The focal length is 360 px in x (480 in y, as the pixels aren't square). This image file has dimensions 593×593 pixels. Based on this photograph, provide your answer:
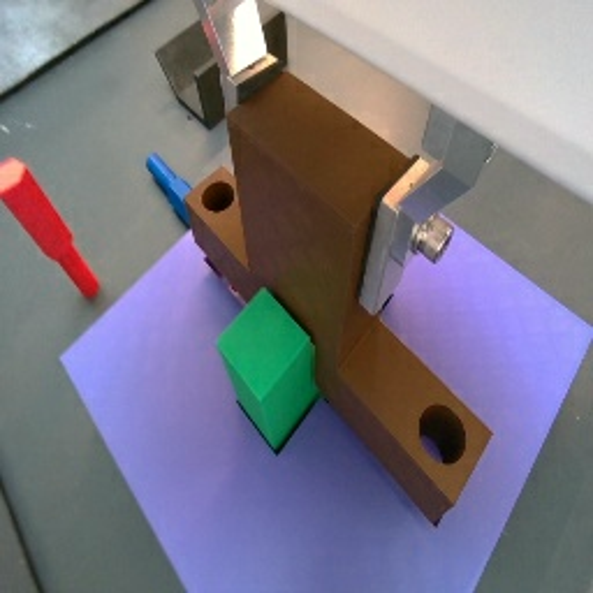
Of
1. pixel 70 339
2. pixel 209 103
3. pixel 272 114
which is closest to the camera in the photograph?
pixel 272 114

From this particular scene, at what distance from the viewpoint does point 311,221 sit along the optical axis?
0.127 m

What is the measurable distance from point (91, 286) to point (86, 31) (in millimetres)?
321

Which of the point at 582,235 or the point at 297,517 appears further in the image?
the point at 582,235

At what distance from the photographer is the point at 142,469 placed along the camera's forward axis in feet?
0.641

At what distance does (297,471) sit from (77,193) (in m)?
0.316

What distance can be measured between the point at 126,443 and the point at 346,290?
14.6cm

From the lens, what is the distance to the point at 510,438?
18.9 centimetres

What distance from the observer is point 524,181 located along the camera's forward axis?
330 millimetres

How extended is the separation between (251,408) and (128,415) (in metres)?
0.081

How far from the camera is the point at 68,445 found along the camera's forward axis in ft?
0.849

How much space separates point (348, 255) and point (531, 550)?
0.652 feet

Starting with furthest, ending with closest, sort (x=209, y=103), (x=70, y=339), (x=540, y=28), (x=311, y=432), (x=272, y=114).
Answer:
1. (x=209, y=103)
2. (x=70, y=339)
3. (x=311, y=432)
4. (x=272, y=114)
5. (x=540, y=28)

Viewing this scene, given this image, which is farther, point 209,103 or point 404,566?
point 209,103

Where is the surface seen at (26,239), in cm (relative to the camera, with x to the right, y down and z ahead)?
(-25.1, -4.3, 34.3)

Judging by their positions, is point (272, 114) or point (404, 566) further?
point (404, 566)

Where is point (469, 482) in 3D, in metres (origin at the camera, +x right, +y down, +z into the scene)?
(0.091, 0.070, 0.183)

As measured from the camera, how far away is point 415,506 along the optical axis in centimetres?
17.9

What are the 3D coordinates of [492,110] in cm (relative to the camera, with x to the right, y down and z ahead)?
(3.4, -2.4, 6.0)

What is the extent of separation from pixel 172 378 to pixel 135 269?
13.5 centimetres

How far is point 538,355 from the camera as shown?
206 mm

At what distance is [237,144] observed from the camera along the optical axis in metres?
0.142

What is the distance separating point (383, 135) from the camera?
0.368m
